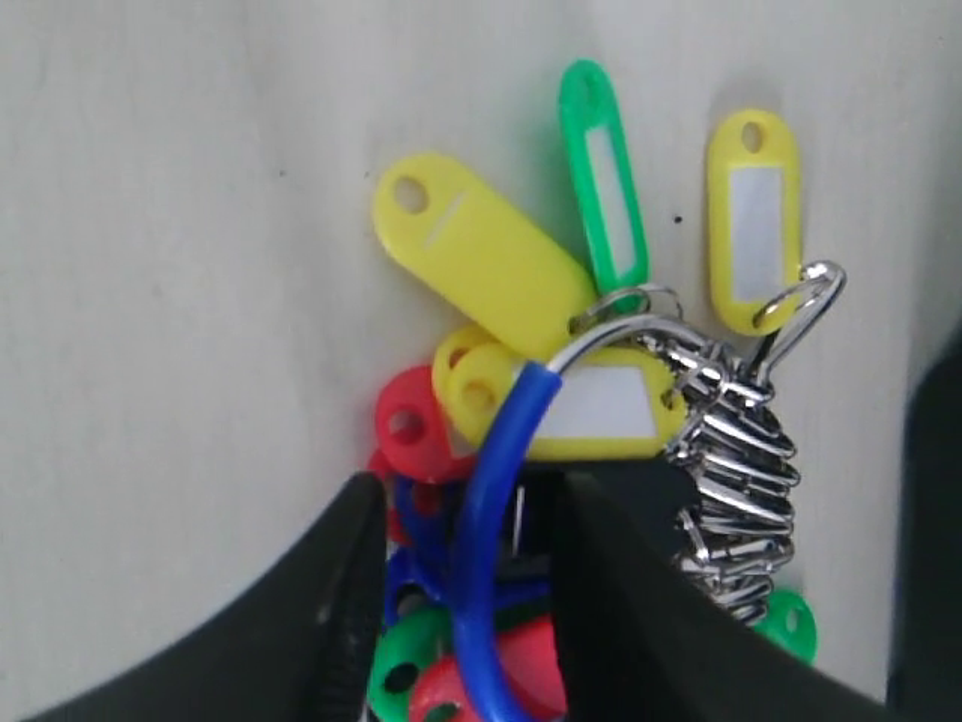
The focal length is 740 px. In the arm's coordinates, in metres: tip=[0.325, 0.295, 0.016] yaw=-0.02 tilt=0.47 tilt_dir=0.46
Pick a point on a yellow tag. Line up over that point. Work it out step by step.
Yellow tag: at (445, 226)
Spot straight below the gripper: (475, 528)
Gap right in the image ~ 0.001 m
Gap up in the image ~ 0.048 m
Image right, in the arm's axes = (cos(yaw), sin(yaw)) = (cos(-0.02), sin(-0.02)) = (1.000, -0.020)
Image up, in the arm's axes = (-sin(yaw), cos(yaw)) = (0.020, 1.000)
Move = gap right * image right + gap up * image up = 0.001 * (1.000, -0.020) + 0.048 * (0.020, 1.000) = (0.002, 0.048) m
Goal = tip + move = (0.325, 0.295) + (0.002, 0.048) = (0.327, 0.343) m
Length of the move = sqrt(0.002**2 + 0.048**2) = 0.048 m
Lined up to begin with (within 0.02 m)? 0.048 >= 0.02, so no
